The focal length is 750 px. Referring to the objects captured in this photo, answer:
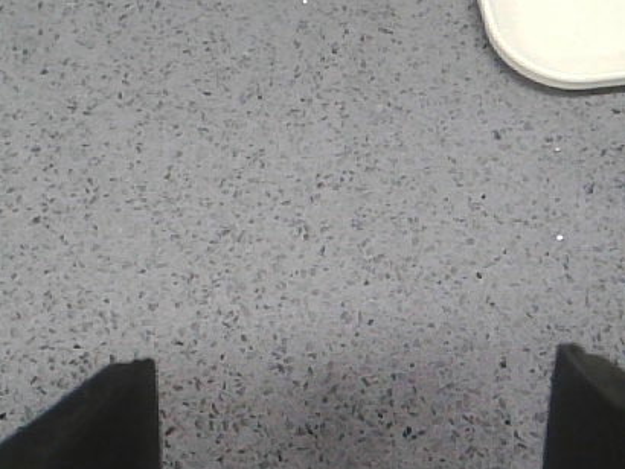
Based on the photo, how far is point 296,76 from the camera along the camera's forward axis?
0.979 ft

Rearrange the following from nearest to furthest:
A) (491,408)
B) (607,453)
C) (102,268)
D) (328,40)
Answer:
(607,453), (491,408), (102,268), (328,40)

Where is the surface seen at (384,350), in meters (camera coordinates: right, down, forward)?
(0.025, 0.040, 0.252)

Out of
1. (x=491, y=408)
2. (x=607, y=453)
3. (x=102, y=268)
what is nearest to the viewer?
(x=607, y=453)

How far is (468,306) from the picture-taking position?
0.259 meters

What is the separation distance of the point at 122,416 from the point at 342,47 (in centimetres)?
22.9

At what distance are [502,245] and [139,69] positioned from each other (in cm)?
15.7

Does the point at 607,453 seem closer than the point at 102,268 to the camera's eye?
Yes

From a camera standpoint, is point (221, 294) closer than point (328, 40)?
Yes

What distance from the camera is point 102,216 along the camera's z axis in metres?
0.274

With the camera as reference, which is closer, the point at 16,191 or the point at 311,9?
the point at 16,191

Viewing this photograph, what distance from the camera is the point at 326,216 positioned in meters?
0.273

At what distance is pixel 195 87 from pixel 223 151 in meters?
0.031

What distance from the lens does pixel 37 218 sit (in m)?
0.274

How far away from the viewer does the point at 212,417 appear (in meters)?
0.244

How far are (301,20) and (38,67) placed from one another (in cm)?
10.5

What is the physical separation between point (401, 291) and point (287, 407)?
0.056 m

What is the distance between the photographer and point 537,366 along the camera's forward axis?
0.249 metres

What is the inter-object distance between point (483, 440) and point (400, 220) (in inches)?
3.25

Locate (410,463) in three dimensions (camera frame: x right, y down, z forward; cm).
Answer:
(3.1, 7.3, 23.7)

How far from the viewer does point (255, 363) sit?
0.824 ft

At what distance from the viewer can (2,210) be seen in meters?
0.275

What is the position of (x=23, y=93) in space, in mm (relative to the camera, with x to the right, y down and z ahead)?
(-110, -54, 295)
